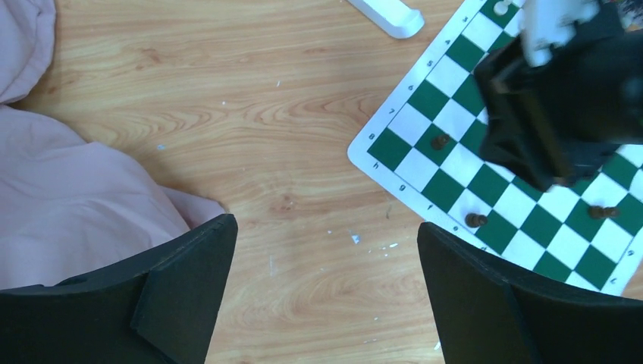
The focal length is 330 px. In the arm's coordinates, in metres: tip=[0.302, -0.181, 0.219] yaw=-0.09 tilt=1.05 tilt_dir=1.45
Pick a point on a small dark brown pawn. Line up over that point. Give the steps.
Small dark brown pawn: pixel (476, 220)
Going straight down, the gripper lands at: (317, 236)
Error right in the image ≈ 0.165 m
Error up in the image ≈ 0.019 m
Image right, in the arm's axes = (cos(yaw), sin(yaw)) = (cos(-0.09), sin(-0.09)) = (0.996, -0.090)
Image up, in the arm's axes = (-sin(yaw), cos(yaw)) = (0.090, 0.996)
Move = error right × image right + error up × image up = 0.165 × (0.996, -0.090) + 0.019 × (0.090, 0.996) = (0.166, 0.004) m
Goal = tip + move = (0.302, -0.181) + (0.166, 0.004) = (0.468, -0.177) m
Length of the move = √(0.166² + 0.004²) = 0.166 m
Lined up before moving (within 0.02 m)? 0.166 ≥ 0.02, so no
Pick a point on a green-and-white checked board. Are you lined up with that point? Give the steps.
Green-and-white checked board: pixel (541, 233)
Going straight down, the gripper lands at: (317, 236)
Error right in the image ≈ 0.248 m
Error up in the image ≈ 0.007 m
Image right, in the arm's axes = (cos(yaw), sin(yaw)) = (cos(-0.09), sin(-0.09)) = (0.996, -0.090)
Image up, in the arm's axes = (-sin(yaw), cos(yaw)) = (0.090, 0.996)
Move = error right × image right + error up × image up = 0.248 × (0.996, -0.090) + 0.007 × (0.090, 0.996) = (0.248, -0.015) m
Goal = tip + move = (0.302, -0.181) + (0.248, -0.015) = (0.550, -0.196) m
Length of the move = √(0.248² + (-0.015)²) = 0.248 m
Lined up (within 0.02 m)? 0.248 ≥ 0.02, so no
